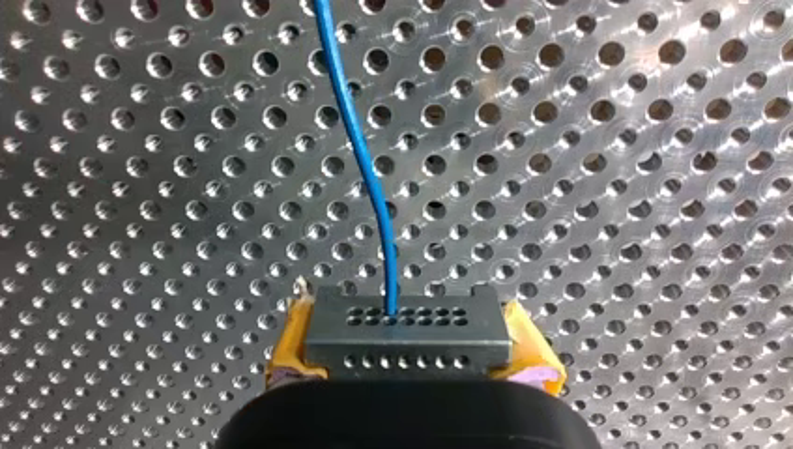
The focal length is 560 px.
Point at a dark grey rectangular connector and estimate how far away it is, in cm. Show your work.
Position in the image: (444, 339)
Opposite edges: (307, 334), (507, 332)
Span in the image = sqrt((507 - 307)**2 + (334 - 332)**2) = 200 px
True span ~ 4.3 cm
Depth = focal length * true span / span in the image = 560 * 4.3 / 200 = 12.0 cm
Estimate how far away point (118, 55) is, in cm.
20.6
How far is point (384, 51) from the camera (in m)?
0.20
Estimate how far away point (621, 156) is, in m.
0.21
